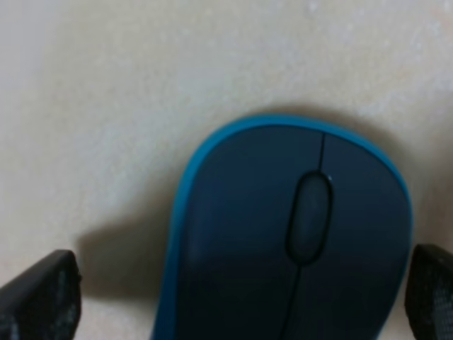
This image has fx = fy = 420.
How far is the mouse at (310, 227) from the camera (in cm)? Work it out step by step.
Real size ≈ 5.8 cm
Opposite edges: (170, 227), (412, 227)
Apparent size = 412 − 170 = 242 px
Depth = focal length × real size ÷ apparent size = 420 × 5.8 ÷ 242 = 10.1 cm
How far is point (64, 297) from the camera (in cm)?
11.0
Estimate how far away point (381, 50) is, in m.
0.11
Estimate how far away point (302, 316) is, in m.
0.10
